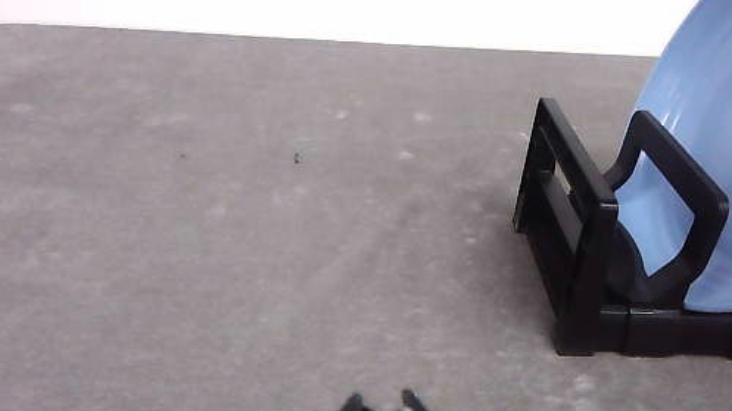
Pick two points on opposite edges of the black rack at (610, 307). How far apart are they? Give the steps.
Physical size: about 10.0 cm
Edges: (672, 354), (677, 143)
Size in the image = sqrt((677 - 672)^2 + (354 - 143)^2) = 211 px
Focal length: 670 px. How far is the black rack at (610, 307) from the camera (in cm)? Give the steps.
Distance from the camera = focal length * physical size / size in the image = 670 * 10.0 / 211 = 31.8 cm
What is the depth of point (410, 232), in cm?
39.2
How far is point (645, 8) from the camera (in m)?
0.691
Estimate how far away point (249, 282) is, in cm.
34.0
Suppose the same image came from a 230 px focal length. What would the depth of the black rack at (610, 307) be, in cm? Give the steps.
Distance from the camera = focal length * physical size / size in the image = 230 * 10.0 / 211 = 10.9 cm
